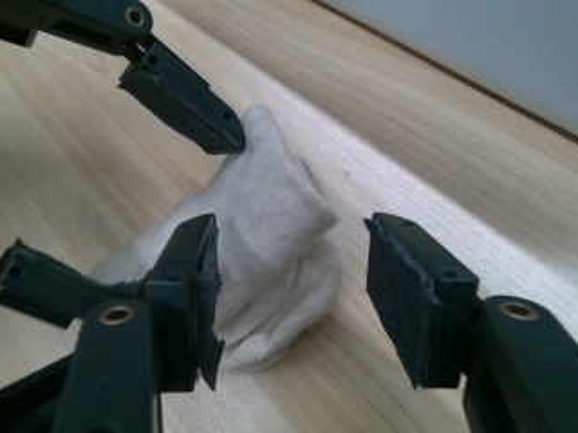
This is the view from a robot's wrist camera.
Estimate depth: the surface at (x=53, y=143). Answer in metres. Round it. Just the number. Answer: 0.19
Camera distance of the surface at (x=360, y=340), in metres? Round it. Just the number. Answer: 0.13
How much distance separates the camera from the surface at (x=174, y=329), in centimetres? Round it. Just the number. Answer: 6
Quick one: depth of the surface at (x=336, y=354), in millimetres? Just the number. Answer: 132
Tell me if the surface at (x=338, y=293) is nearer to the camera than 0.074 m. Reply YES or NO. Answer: NO
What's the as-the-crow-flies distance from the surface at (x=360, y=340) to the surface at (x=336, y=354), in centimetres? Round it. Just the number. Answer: 1
